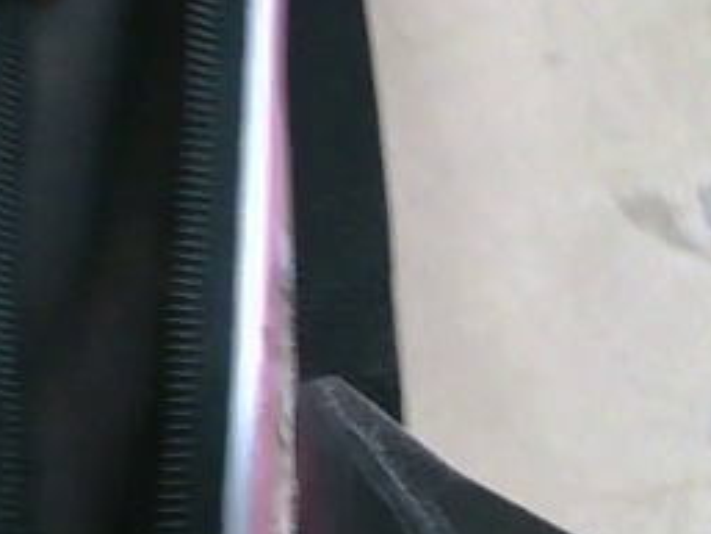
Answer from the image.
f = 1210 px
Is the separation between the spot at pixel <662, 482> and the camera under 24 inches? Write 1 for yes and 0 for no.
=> 1
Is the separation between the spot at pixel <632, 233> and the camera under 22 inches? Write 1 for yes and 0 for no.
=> 1
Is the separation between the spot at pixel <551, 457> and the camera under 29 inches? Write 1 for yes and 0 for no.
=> 1
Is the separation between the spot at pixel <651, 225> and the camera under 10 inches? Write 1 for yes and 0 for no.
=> 0
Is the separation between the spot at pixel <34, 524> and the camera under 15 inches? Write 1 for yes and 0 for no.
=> 1
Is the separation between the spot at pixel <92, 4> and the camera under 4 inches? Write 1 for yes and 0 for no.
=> 0
